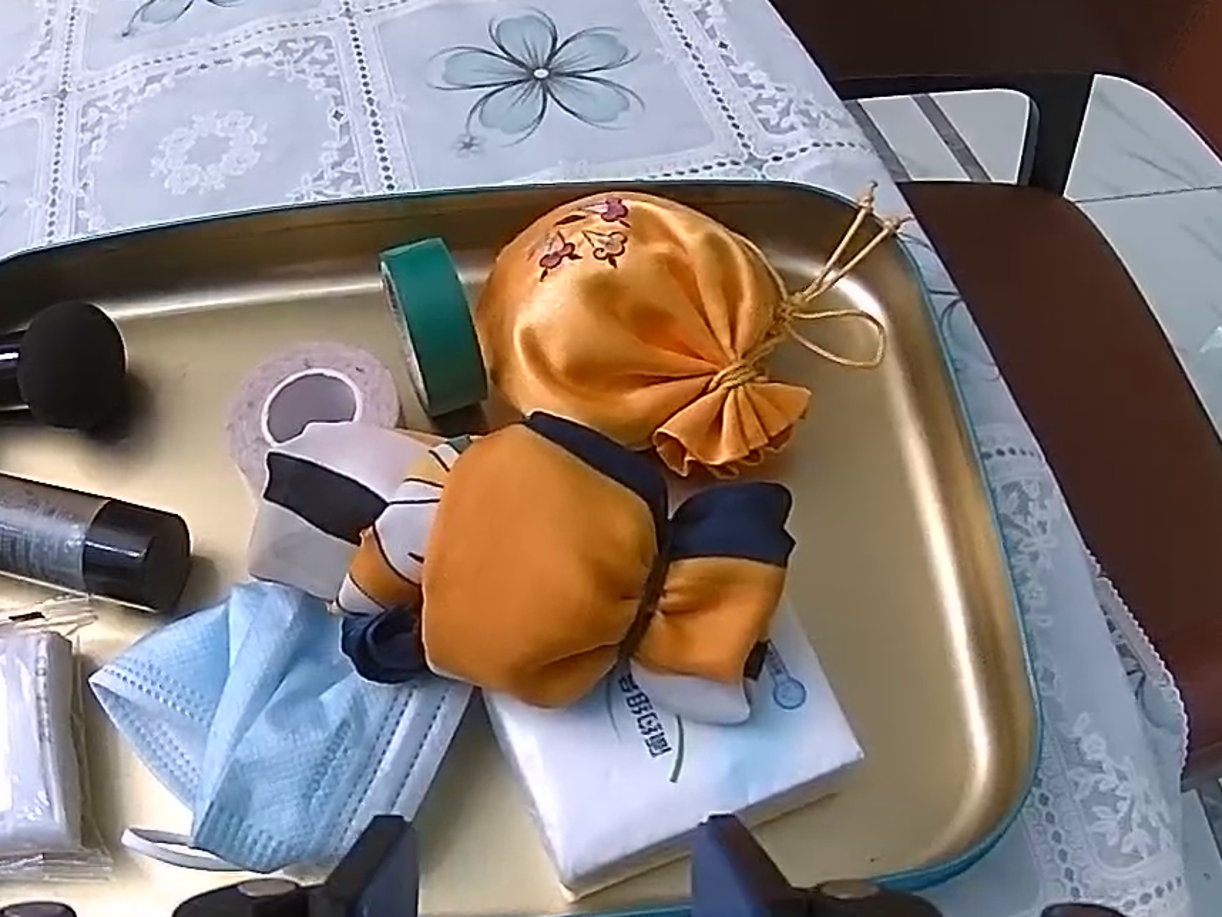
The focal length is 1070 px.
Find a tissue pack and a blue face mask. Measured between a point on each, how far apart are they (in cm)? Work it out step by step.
Tissue pack: pixel (688, 763), depth ≈ 23.8 cm
Blue face mask: pixel (289, 721), depth ≈ 23.7 cm
Offset across the image ≈ 9.1 cm
Depth offset = 23.8 - 23.7 = 0.1 cm
Distance = √(offset across the image² + depth offset²) = √(9.1² + 0.1²) = 9.1 cm
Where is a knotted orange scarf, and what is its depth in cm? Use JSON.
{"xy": [546, 578], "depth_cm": 21.4}
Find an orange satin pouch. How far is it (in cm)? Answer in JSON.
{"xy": [631, 322], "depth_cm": 27.4}
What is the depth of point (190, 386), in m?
0.32
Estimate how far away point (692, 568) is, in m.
0.22
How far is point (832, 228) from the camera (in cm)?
31.1
